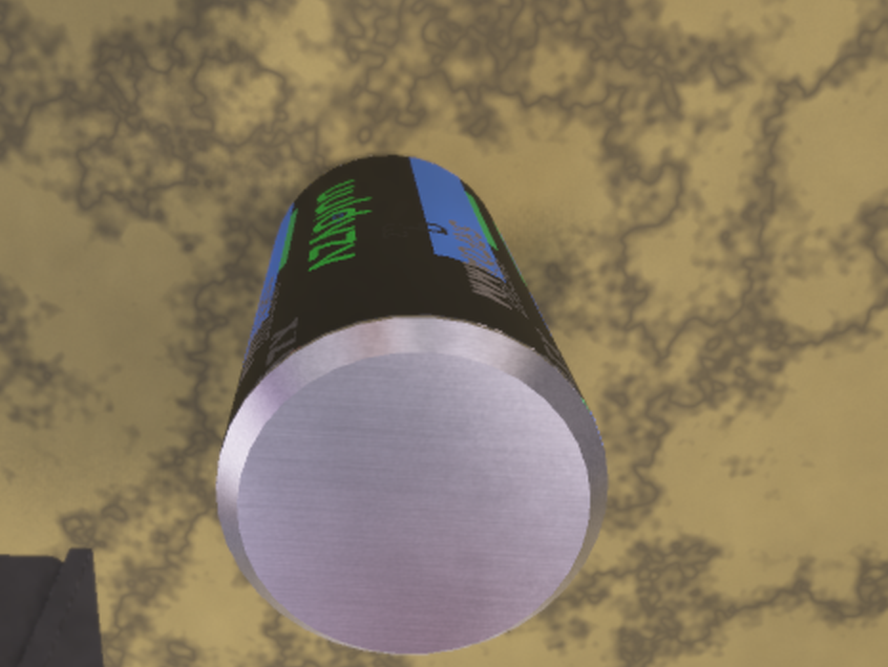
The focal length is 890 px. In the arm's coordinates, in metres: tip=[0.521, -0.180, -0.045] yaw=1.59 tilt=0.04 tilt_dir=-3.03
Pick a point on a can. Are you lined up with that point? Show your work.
Can: at (405, 423)
Spot straight below the gripper: (528, 406)
Gap right in the image ≈ -0.019 m
Gap up in the image ≈ -0.003 m
Image right, in the arm's axes = (cos(yaw), sin(yaw)) = (cos(1.59), sin(1.59)) = (-0.019, 1.000)
Image up, in the arm's axes = (-sin(yaw), cos(yaw)) = (-1.000, -0.019)
Move = gap right × image right + gap up × image up = -0.019 × (-0.019, 1.000) + (-0.003) × (-1.000, -0.019) = (0.003, -0.019) m
New position = tip + move = (0.521, -0.180) + (0.003, -0.019) = (0.524, -0.199) m
Distance to move = √(0.003² + (-0.019)²) = 0.019 m
Lined up (within 0.02 m)? 0.019 < 0.02, so yes
